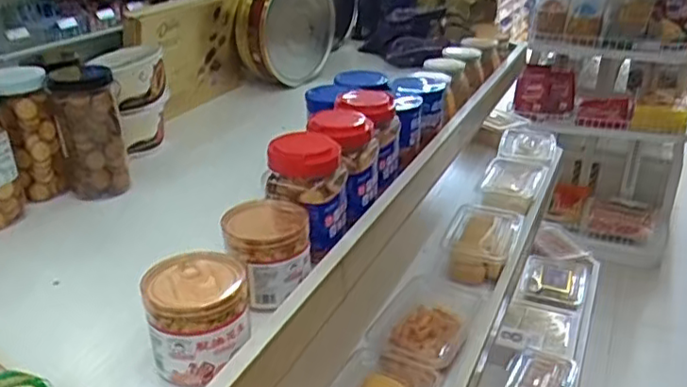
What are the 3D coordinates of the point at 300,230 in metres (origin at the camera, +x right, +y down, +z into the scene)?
(-0.050, 0.043, 0.725)

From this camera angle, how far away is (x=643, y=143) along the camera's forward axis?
7.926ft

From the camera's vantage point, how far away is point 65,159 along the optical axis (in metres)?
1.02

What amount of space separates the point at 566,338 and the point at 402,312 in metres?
0.67

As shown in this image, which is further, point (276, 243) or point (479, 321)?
point (479, 321)

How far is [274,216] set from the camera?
74.8 cm

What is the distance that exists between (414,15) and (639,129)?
2.988ft

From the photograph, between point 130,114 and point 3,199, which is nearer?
point 3,199

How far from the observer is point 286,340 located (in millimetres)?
688

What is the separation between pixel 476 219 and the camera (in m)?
1.30

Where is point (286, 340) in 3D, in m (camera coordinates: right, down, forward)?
(-0.063, 0.161, 0.688)

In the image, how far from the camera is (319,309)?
0.73 m

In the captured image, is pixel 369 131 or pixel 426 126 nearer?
pixel 369 131

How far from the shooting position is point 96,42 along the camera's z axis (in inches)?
75.09

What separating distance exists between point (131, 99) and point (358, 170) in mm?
519

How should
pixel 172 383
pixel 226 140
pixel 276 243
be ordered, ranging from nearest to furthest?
pixel 172 383 < pixel 276 243 < pixel 226 140

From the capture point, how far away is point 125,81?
1.17m

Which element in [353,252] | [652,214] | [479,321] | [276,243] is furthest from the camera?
[652,214]

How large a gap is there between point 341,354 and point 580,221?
1.62m

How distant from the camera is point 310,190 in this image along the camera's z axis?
782mm

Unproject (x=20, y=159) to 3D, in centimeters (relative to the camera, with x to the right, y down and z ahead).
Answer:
(-50.4, -5.2, 97.8)

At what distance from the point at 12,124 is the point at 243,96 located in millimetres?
565

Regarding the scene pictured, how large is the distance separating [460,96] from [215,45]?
0.62 m
